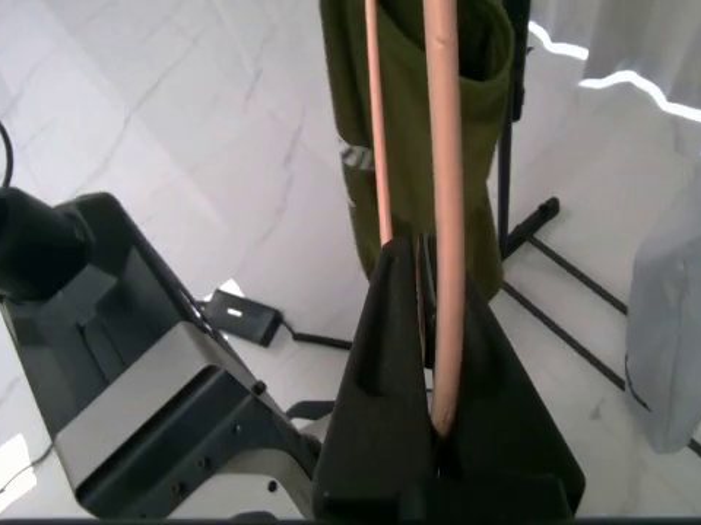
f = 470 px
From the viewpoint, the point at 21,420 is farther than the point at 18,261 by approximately 0.88 m.
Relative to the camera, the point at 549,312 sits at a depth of 1.08 m.
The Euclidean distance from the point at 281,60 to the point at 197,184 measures 0.59 m.
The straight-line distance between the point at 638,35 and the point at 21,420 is 2.00 m.
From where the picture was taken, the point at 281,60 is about 1.77 m away.
